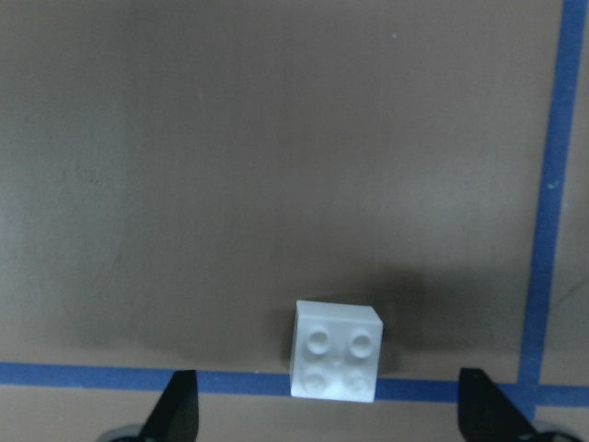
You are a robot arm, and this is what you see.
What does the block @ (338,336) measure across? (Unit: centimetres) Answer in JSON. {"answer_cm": 3.1}
